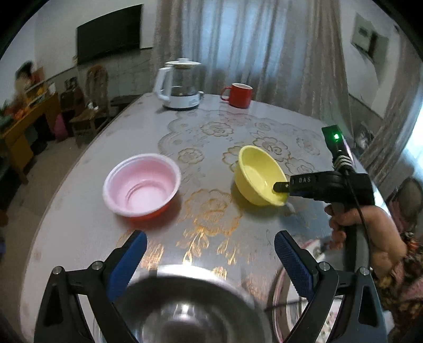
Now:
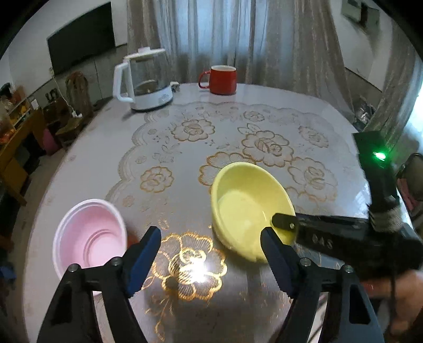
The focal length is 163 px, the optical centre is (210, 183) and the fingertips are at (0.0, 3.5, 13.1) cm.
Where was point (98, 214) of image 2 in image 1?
[146, 168]
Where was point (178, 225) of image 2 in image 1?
[207, 184]
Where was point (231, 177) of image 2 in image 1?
[248, 155]
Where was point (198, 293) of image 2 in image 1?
[221, 229]
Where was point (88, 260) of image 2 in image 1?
[127, 205]
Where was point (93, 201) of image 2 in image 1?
[149, 156]
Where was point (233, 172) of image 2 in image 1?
[249, 152]
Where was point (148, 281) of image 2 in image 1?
[182, 219]
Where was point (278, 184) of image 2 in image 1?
[277, 165]
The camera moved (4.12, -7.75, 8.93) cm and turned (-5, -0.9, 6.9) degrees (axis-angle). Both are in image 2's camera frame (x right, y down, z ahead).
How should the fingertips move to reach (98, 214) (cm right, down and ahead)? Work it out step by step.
Same point in image 1: (146, 168)
Lens distortion: too large to triangulate
Estimated depth ≈ 16.7 cm
Right of the camera ≈ -14.2 cm
Down from the camera ≈ 3.8 cm
Offset = (right, down, depth) - fingertips = (-14.2, 3.8, 16.7) - (0.0, 3.5, 13.1) = (-14.2, 0.3, 3.6) cm
Is that point where the fingertips would close? no
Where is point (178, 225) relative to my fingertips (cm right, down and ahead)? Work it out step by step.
Same point in image 1: (207, 184)
Lens distortion: small
With the camera's turn undone = (207, 184) rotated by (5, 0.9, -6.9) degrees = (209, 170)
Parallax in y = 170 - 225 = -55 px
Pixels from centre = 170 - 183 = -13 px
Depth = (focal length * move down - pixels from centre * move ahead) / parallax = (163 * (-7.75) - (-13) * 8.93) / (-55) = (-1263.25 - (-116.09)) / (-55) = -1147.16 / (-55) = 20.9 cm
Right of the camera ≈ -4.2 cm
Down from the camera ≈ 5.6 cm
Offset = (right, down, depth) - fingertips = (-4.2, 5.6, 20.9) - (0.0, 3.5, 13.1) = (-4.2, 2.1, 7.8) cm
Is that point where the fingertips would close? no
